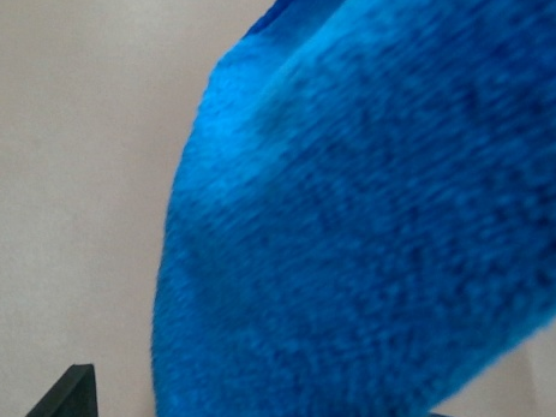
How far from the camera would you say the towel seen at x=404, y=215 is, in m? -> approximately 0.122 metres
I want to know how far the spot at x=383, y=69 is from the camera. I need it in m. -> approximately 0.125 metres
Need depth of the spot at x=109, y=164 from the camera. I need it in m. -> approximately 0.431 metres
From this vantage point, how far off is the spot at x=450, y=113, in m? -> approximately 0.115 metres
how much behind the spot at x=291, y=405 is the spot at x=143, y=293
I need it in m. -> approximately 0.250 metres
